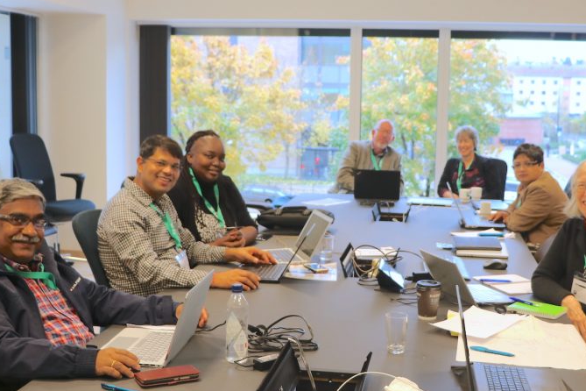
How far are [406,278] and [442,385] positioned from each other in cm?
126

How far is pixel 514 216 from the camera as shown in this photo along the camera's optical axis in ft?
15.1

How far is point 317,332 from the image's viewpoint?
8.42 feet

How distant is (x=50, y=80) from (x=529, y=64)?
466 cm

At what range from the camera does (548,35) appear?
23.4 ft

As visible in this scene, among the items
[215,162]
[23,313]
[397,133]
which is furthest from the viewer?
[397,133]

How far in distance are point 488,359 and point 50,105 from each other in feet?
19.7

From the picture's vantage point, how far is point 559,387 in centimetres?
207

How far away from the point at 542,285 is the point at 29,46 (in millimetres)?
5564

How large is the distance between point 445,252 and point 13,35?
477cm

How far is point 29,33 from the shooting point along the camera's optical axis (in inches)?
277

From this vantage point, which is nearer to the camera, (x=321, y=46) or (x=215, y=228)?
(x=215, y=228)

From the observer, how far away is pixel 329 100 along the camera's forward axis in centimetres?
757

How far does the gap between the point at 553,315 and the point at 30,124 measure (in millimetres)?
5629

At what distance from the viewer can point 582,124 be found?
722 centimetres

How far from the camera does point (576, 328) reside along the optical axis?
2.78 metres

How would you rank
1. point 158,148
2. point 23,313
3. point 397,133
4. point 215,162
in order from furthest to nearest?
1. point 397,133
2. point 215,162
3. point 158,148
4. point 23,313

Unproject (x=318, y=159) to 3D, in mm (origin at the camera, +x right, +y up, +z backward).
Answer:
(264, 374, -7670)

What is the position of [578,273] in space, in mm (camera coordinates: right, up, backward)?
(1166, -321, -2984)

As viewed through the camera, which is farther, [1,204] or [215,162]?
[215,162]

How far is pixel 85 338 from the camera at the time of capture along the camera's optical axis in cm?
258

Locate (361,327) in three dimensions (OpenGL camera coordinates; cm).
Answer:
(24, -47, -263)

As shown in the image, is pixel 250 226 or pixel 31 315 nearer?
pixel 31 315
